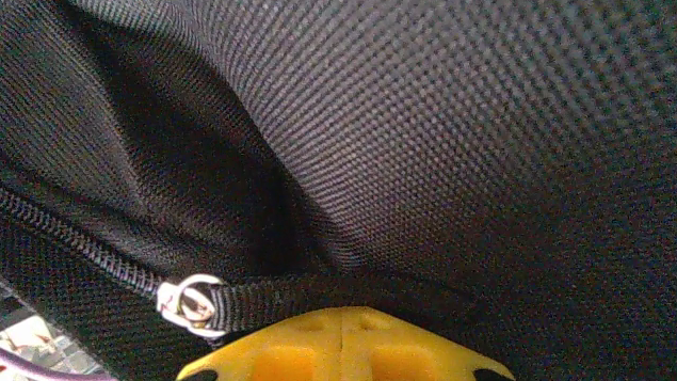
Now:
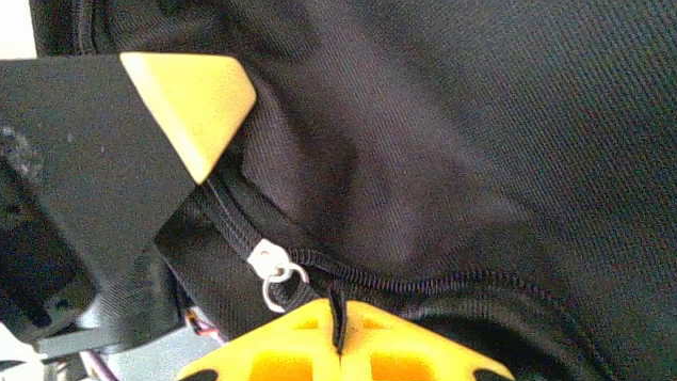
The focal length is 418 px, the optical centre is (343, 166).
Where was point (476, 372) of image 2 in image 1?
on the gripper
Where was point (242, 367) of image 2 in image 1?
on the gripper
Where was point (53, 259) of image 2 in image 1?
out of view
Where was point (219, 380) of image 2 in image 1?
on the gripper
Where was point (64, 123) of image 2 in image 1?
out of view
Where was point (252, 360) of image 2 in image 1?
on the gripper
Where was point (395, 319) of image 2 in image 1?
on the gripper
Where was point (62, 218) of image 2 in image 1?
out of view
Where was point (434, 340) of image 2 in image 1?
on the gripper
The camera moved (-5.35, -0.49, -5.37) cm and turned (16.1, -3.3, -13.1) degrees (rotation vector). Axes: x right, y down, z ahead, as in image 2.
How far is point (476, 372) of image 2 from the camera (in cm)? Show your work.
Match in image 1: it moves with the camera, so can't triangulate
Estimated depth ≈ 6.2 cm
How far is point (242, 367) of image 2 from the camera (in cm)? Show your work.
Match in image 1: it moves with the camera, so can't triangulate
Estimated depth ≈ 6.5 cm
